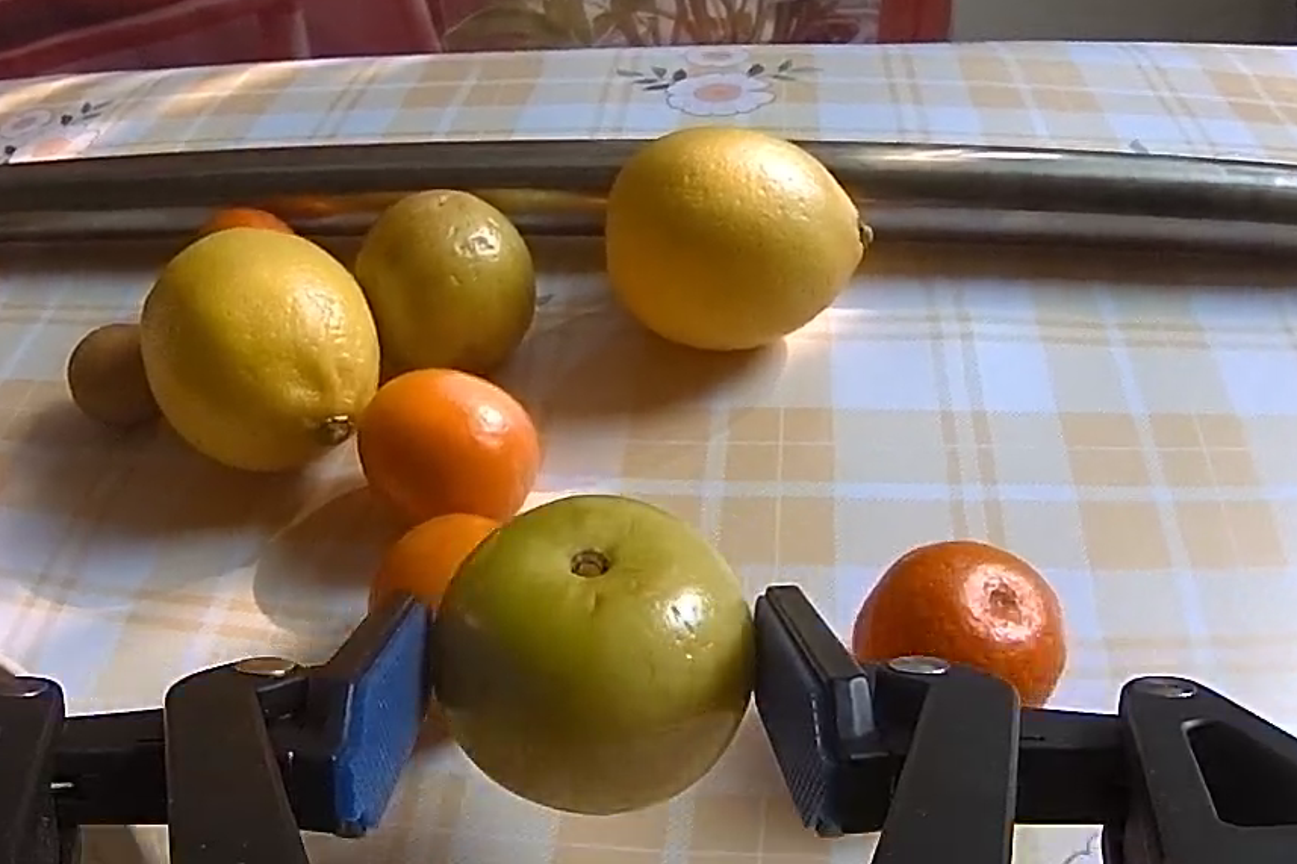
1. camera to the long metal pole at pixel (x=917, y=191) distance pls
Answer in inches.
Approximately 11.9 inches.
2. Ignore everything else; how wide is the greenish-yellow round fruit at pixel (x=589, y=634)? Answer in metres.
Approximately 0.039 metres.
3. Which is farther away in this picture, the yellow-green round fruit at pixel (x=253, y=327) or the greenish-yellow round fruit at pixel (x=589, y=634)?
The yellow-green round fruit.
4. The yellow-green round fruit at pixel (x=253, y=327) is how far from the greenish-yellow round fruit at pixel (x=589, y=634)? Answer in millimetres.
Approximately 141 millimetres.
